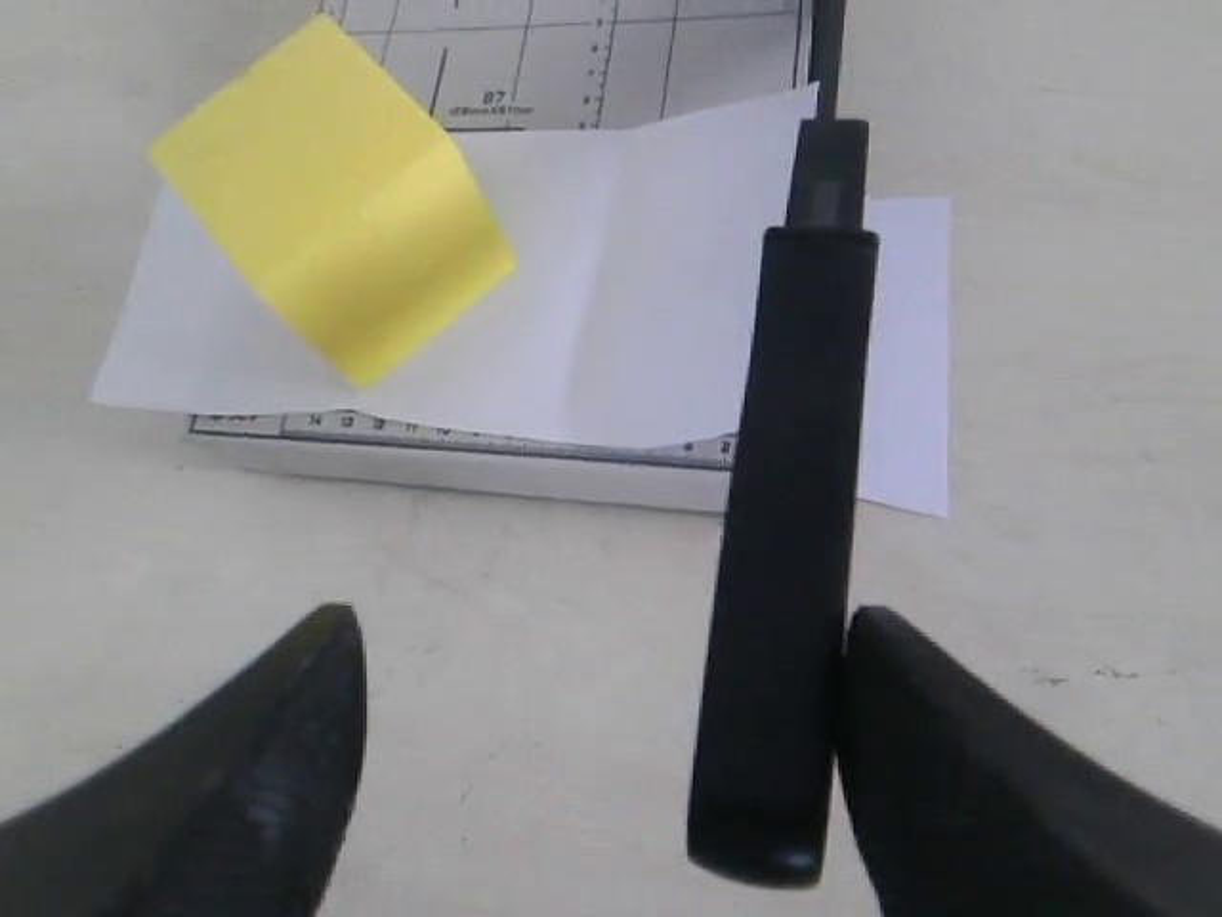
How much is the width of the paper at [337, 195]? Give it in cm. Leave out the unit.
5.9

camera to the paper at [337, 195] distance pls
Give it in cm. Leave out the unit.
22.9

